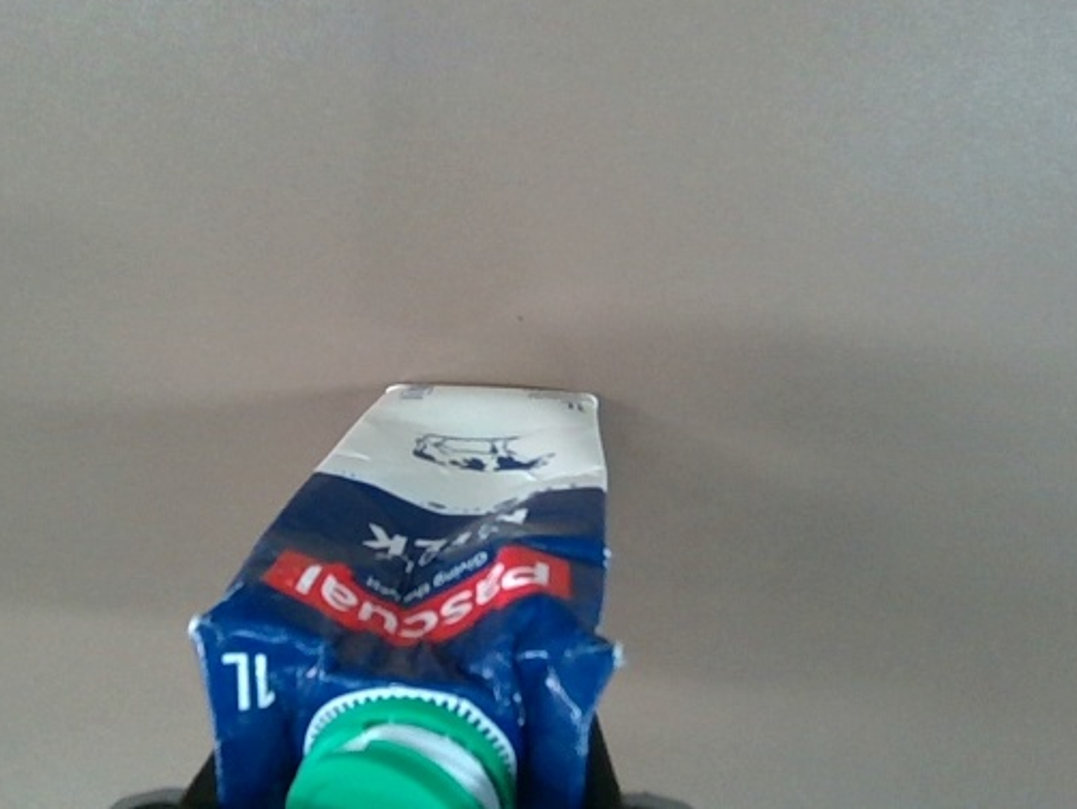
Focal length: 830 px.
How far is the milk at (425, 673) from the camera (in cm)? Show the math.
Physical size: about 5.6 cm
Opposite edges: (202, 673), (612, 673)
Size in the image = 612 - 202 = 410 px
Depth = focal length * physical size / size in the image = 830 * 5.6 / 410 = 11.3 cm
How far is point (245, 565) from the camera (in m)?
0.13
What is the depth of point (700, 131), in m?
0.27
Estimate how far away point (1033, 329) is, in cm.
28.8
